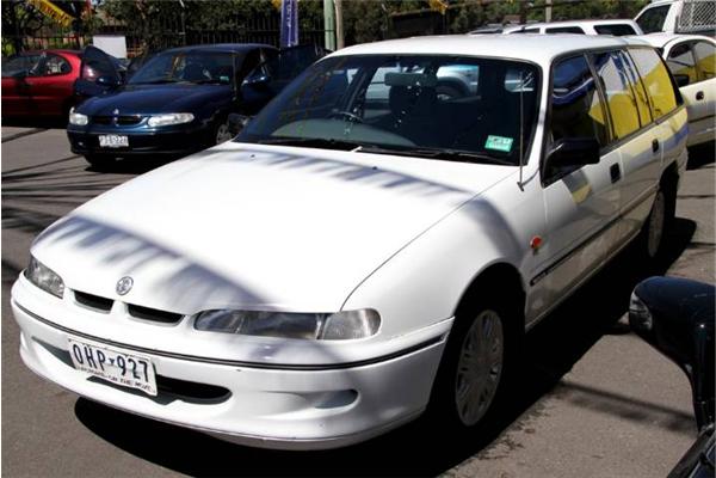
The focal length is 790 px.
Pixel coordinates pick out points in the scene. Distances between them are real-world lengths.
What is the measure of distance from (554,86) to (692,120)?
18.2ft

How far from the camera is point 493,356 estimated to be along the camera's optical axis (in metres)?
3.30

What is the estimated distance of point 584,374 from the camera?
3928mm

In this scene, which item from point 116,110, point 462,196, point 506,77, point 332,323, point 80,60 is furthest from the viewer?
point 80,60

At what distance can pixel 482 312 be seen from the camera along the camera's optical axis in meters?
3.13

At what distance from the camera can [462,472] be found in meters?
3.01

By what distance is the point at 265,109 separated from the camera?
4582 mm

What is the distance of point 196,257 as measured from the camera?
285 centimetres

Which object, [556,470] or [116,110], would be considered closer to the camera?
[556,470]

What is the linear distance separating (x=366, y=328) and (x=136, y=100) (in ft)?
24.0

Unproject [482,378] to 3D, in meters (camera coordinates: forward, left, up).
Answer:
(3.25, -0.51, -0.57)

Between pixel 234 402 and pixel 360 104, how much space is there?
203 cm

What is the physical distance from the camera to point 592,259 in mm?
4172

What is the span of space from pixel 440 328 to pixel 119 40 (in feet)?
71.0

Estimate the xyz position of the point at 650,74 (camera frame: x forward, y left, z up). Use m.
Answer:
(5.49, -2.02, 1.13)

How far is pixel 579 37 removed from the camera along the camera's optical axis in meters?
4.80

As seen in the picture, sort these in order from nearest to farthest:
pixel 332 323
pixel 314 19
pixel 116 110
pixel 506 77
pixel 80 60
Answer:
1. pixel 332 323
2. pixel 506 77
3. pixel 116 110
4. pixel 80 60
5. pixel 314 19

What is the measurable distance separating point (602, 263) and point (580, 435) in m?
1.35

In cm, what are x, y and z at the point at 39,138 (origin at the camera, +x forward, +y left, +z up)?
(1323, 530, 168)

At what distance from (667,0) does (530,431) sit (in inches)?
611

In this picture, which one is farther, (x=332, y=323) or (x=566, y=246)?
(x=566, y=246)

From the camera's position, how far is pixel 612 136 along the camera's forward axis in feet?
14.7

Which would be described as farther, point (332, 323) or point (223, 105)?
point (223, 105)
